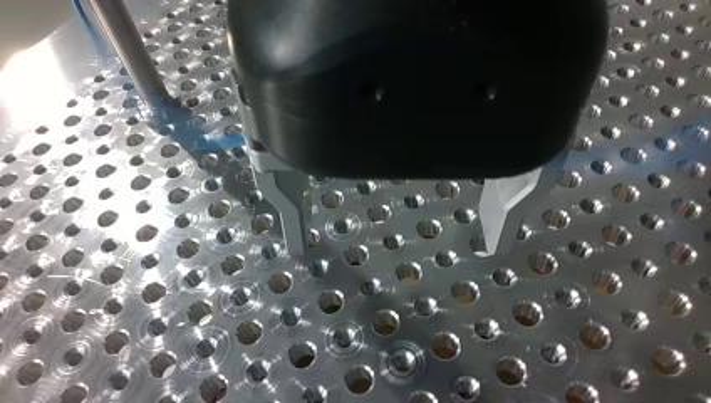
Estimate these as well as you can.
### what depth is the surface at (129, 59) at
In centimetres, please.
21.3 cm.

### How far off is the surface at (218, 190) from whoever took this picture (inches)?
8.2 in.

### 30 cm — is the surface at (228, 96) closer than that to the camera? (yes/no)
Yes.

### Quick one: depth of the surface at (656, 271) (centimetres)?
16.8 cm.

